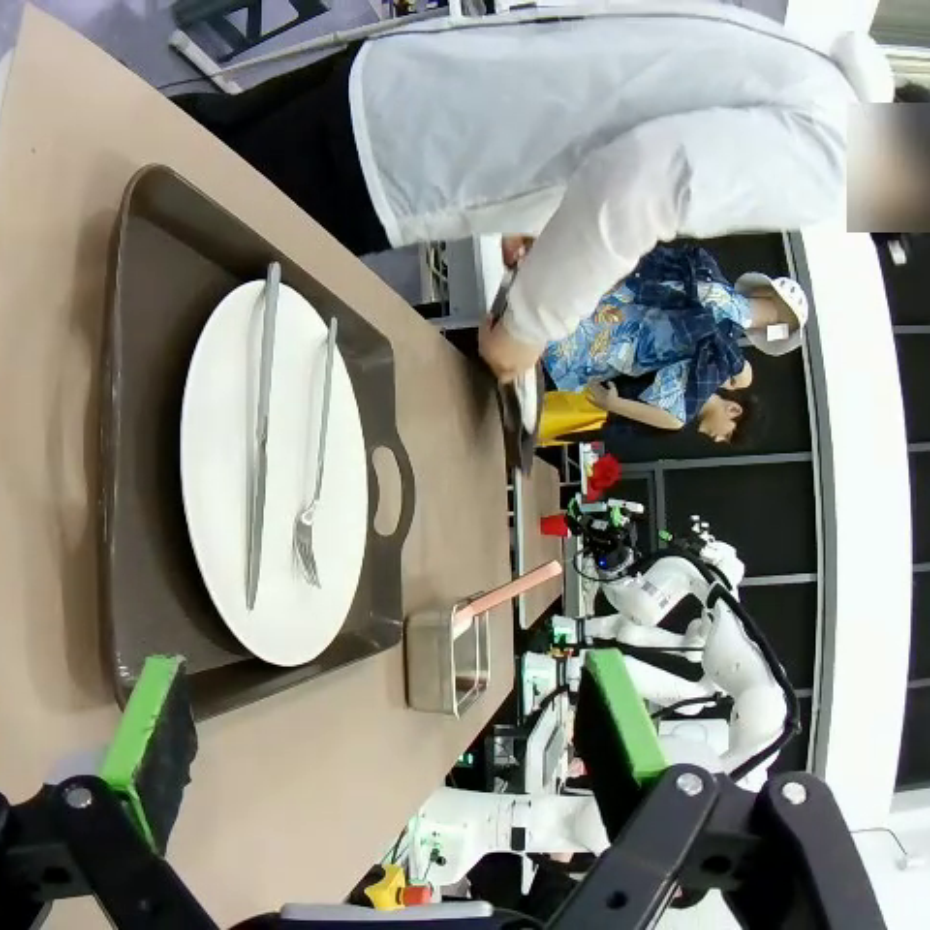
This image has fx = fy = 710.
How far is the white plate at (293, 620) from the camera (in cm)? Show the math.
True size ≈ 20.1 cm
Edges: (274, 347), (274, 663)
Apparent size = 663 - 347 = 316 px
Depth = focal length · true size / apparent size = 710 · 20.1 / 316 = 45.2 cm
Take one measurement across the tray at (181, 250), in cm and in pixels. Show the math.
True size ≈ 28.6 cm
Edges: (256, 233), (256, 698)
Apparent size = 698 - 233 = 465 px
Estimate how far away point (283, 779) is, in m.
0.470
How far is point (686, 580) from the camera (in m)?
1.302
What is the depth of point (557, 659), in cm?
225.0
